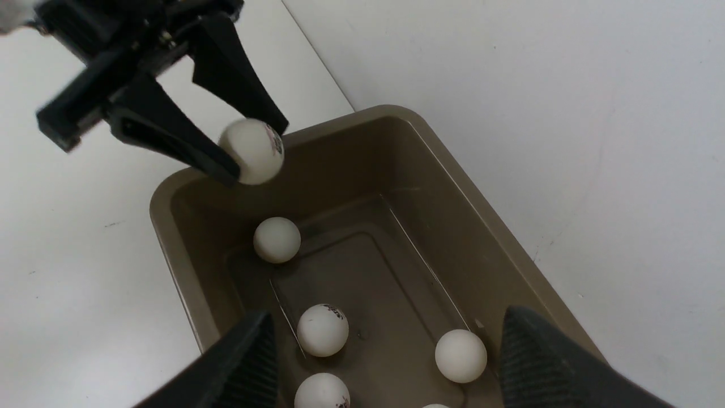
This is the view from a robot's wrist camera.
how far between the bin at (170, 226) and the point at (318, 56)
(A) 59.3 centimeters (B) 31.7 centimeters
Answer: B
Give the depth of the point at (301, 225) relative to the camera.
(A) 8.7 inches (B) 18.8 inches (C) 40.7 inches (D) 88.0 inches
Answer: B
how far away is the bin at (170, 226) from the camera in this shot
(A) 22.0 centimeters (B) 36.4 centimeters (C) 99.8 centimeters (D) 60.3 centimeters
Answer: B
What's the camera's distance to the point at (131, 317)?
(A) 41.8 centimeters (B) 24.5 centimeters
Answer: A
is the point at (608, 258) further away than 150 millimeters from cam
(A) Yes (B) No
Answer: A
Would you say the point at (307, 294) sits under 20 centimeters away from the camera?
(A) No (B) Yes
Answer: A
